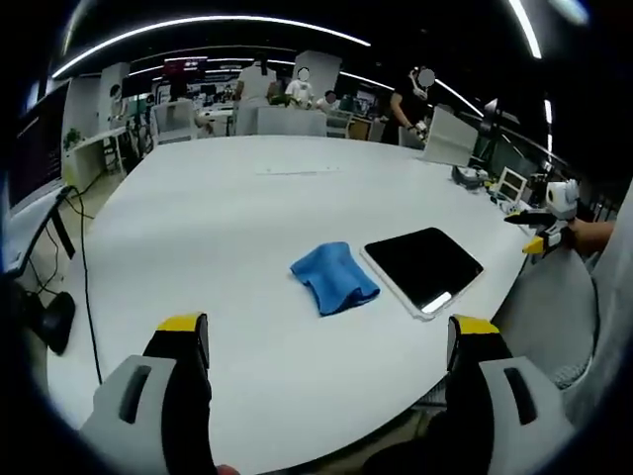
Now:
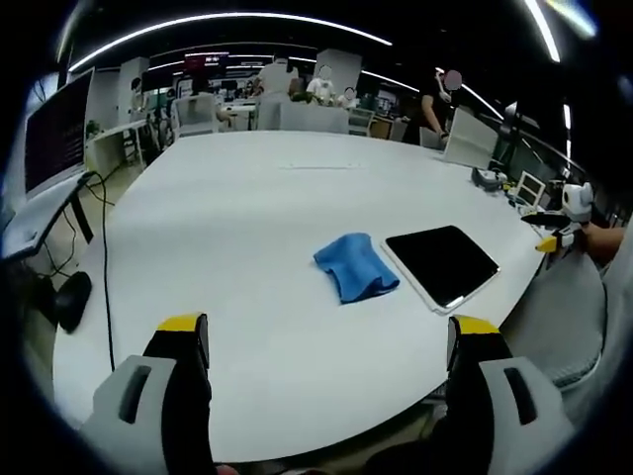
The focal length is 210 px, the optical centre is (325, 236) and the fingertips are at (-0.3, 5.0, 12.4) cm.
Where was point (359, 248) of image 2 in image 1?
[337, 258]
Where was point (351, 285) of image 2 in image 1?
[330, 296]
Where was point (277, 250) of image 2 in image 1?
[254, 263]
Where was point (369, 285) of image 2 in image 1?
[348, 296]
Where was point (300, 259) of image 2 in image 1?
[278, 271]
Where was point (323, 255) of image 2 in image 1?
[301, 266]
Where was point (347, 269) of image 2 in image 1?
[325, 280]
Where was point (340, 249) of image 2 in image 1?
[318, 259]
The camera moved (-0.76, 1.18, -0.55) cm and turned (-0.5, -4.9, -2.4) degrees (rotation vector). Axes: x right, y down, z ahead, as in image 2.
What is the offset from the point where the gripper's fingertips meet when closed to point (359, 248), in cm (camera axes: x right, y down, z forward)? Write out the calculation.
In image 1: (337, 258)
Lens distortion: small
Corrected for the turn = (337, 258) rotated by (0.5, 4.9, 2.4) degrees = (354, 257)
Shift in y = 257 - 248 = 9 px, too small to triangulate
Depth by eye: about 29.7 cm
Right of the camera = (x - centre x) * depth / focal length = (359 - 325) * 29.7 / 210 = 4.8 cm
Down from the camera = (y - centre y) * depth / focal length = (248 - 236) * 29.7 / 210 = 1.7 cm
From the fingertips = (right, down, depth) - fingertips = (4.8, 1.7, 29.7) - (-0.3, 5.0, 12.4) = (5.1, -3.3, 17.3) cm
Between the fingers? no
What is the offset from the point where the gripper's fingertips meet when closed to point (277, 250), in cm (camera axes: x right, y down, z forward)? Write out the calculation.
In image 1: (254, 263)
Lens distortion: small
Corrected for the turn = (254, 263) rotated by (0.5, 4.9, 2.4) degrees = (273, 258)
Shift in y = 258 - 250 = 8 px, too small to triangulate
Depth by eye: about 31.5 cm
Right of the camera: about -7.3 cm
Down from the camera: about 2.3 cm
From the fingertips = (right, down, depth) - fingertips = (-7.3, 2.3, 31.5) - (-0.3, 5.0, 12.4) = (-7.0, -2.7, 19.1) cm
Between the fingers? no
